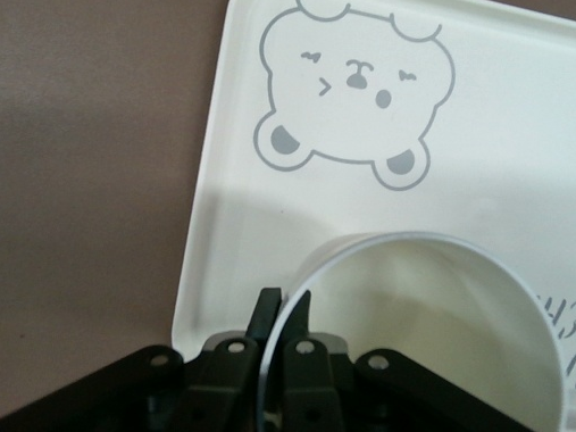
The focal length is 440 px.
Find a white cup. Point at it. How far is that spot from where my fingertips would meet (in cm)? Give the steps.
Where the fingertips would meet: pixel (282, 330), depth ≈ 16.4 cm
White cup: pixel (426, 296), depth ≈ 18.1 cm
Ahead = object depth - fingertip depth = 18.1 - 16.4 = 1.7 cm
Right of the fingertips ≈ 5.8 cm
Down from the fingertips ≈ -0.8 cm
Distance = √(ahead² + right² + down²) = √(1.7² + 5.8² + (-0.8)²) = 6.1 cm
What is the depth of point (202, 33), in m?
0.221
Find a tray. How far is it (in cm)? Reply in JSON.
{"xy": [381, 102], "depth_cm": 23.0}
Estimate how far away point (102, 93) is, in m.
0.217
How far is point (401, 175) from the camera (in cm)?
23.4
